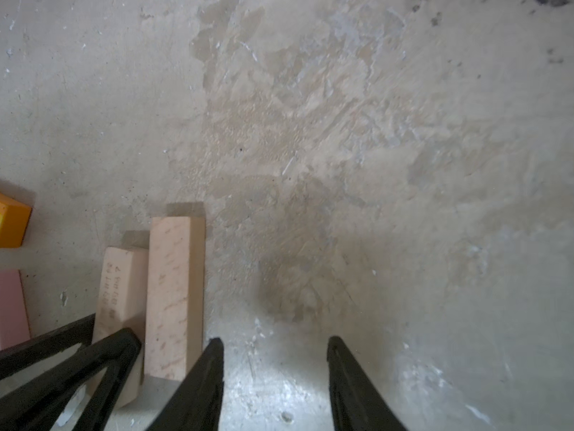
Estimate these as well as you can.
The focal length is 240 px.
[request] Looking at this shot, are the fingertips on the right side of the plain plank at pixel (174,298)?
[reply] Yep
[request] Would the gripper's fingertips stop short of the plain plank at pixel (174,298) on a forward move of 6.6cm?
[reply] Nope
